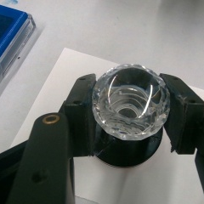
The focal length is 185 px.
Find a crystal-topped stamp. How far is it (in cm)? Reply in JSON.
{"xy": [131, 105], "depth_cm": 8.9}
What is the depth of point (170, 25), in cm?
17.7
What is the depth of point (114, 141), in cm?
10.8
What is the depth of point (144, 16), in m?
0.180
